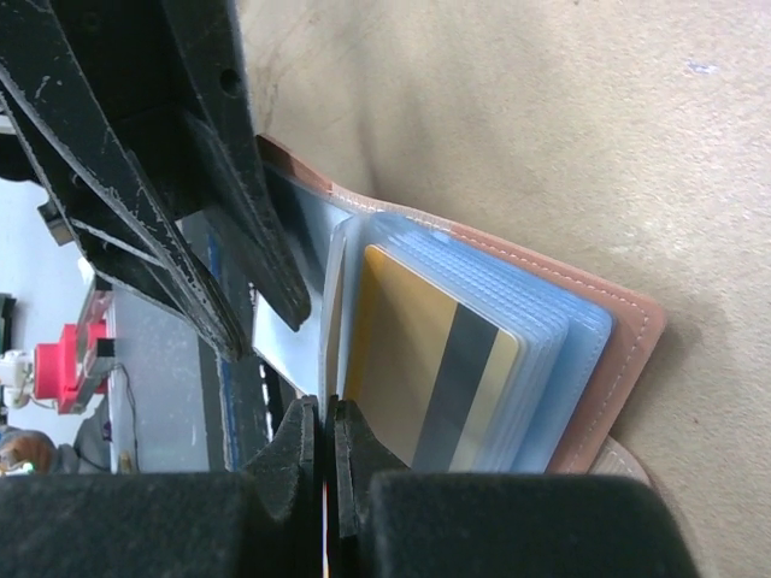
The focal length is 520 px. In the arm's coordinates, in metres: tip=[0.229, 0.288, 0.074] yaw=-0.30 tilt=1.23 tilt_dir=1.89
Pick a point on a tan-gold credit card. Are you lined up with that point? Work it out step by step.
Tan-gold credit card: pixel (431, 355)
Going straight down, the gripper lands at: (387, 418)
Offset right in the picture ≈ 0.023 m
Offset up in the picture ≈ 0.018 m
Picture right, in the arm's axes = (cos(yaw), sin(yaw)) = (cos(-0.30), sin(-0.30)) = (0.955, -0.296)
Picture up, in the arm's axes = (-sin(yaw), cos(yaw)) = (0.296, 0.955)
Move = offset right × picture right + offset up × picture up = 0.023 × (0.955, -0.296) + 0.018 × (0.296, 0.955) = (0.027, 0.010) m
Goal = tip + move = (0.229, 0.288) + (0.027, 0.010) = (0.256, 0.298) m
Length of the move = √(0.027² + 0.010²) = 0.029 m
Lined up (within 0.02 m)? 0.029 ≥ 0.02, so no
